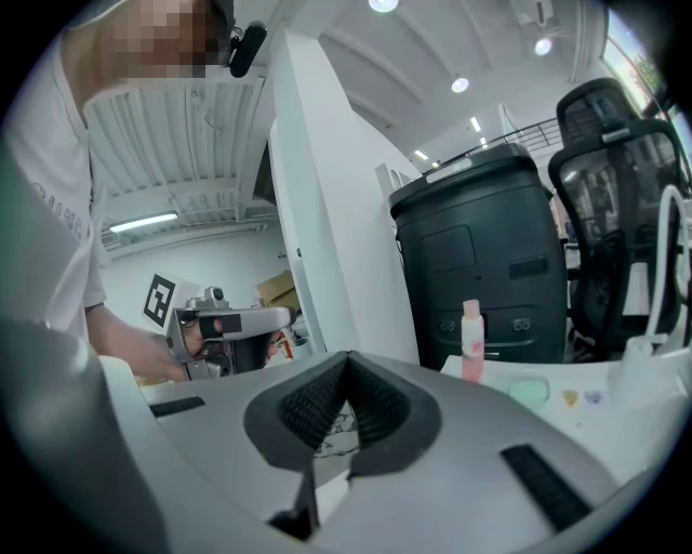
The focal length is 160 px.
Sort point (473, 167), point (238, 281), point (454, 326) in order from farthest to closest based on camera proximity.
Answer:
1. point (238, 281)
2. point (454, 326)
3. point (473, 167)

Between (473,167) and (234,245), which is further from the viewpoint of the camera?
(234,245)

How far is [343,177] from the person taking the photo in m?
0.406

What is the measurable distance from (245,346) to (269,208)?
11.190 ft

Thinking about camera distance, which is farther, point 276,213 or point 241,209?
point 276,213

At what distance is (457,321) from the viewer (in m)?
0.447

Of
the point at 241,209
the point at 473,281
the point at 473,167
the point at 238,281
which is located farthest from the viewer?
the point at 238,281

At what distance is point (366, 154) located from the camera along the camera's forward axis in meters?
0.482

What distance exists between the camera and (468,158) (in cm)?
29.0

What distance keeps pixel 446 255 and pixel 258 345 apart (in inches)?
20.13

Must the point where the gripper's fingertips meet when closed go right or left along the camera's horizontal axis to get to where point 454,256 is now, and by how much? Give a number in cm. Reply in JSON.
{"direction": "right", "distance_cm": 32.9}

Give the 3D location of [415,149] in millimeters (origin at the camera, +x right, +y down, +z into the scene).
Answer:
(2205, -3934, 4159)

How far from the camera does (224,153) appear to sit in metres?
1.442

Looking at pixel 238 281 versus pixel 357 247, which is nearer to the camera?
pixel 357 247

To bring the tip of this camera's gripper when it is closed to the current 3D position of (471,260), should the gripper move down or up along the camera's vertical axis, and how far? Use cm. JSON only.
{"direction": "up", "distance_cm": 9.4}

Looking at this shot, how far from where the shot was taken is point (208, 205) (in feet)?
7.526

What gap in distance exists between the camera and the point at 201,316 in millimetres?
130

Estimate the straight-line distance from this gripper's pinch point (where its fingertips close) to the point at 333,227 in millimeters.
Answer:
311

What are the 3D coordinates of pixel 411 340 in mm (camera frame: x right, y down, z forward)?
(222, 222, 507)

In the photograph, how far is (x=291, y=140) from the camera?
0.428 m

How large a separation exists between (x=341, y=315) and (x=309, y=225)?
0.260 m

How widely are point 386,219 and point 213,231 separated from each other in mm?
3720

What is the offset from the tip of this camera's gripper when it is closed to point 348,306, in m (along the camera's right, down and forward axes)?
(0.014, 0.023, 0.273)

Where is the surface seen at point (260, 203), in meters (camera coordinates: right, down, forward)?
(-1.523, -1.258, 2.571)

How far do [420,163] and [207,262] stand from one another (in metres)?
6.309

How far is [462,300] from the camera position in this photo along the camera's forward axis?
1.407 feet

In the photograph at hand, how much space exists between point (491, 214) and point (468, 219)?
6.4 centimetres
